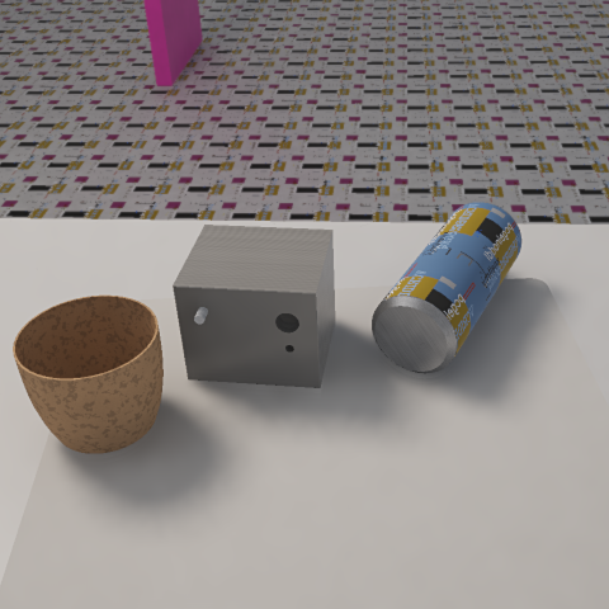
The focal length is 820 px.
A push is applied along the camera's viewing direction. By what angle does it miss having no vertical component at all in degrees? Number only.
34
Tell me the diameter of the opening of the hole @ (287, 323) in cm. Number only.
1.3
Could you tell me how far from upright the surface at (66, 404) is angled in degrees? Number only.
3
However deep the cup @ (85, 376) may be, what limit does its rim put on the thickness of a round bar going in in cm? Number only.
7.2
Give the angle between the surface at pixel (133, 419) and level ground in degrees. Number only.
78
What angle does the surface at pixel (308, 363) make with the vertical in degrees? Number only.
0
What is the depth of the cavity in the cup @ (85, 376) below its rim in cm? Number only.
5.1
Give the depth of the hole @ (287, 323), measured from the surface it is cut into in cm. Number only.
0.9
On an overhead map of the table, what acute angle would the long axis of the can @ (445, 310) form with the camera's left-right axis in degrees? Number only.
61
